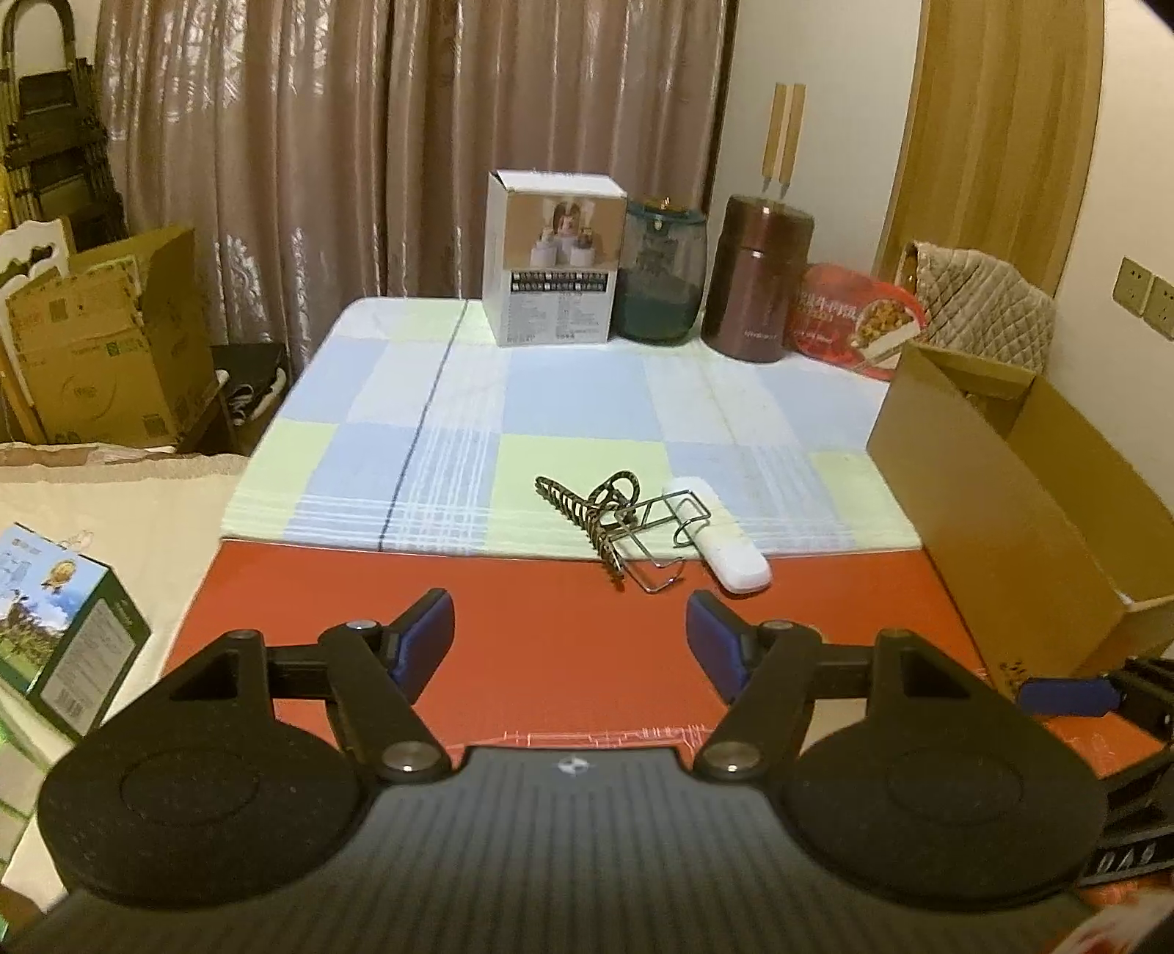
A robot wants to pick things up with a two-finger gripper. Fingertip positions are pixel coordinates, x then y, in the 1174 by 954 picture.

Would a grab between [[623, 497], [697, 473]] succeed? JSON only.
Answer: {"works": false, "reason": "slips"}

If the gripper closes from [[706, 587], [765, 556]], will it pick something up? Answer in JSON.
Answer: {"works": true}

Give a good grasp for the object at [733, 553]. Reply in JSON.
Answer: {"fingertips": [[679, 552], [756, 539]]}

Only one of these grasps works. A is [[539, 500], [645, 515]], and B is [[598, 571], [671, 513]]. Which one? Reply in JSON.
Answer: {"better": "A", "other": "slips"}

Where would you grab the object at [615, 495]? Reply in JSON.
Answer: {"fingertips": [[551, 511], [643, 515]]}

